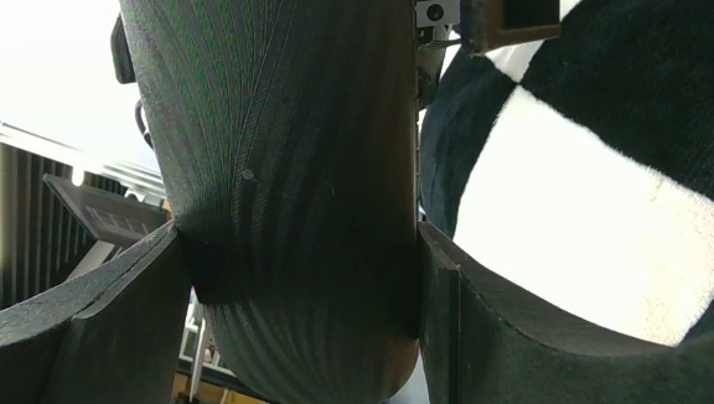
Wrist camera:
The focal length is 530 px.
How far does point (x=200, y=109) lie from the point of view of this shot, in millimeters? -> 112
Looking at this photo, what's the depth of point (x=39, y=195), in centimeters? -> 403.7
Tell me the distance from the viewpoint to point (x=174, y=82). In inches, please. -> 4.3
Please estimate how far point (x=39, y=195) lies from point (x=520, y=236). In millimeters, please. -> 4552
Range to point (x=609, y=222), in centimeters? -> 25.0
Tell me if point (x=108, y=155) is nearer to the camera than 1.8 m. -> Yes
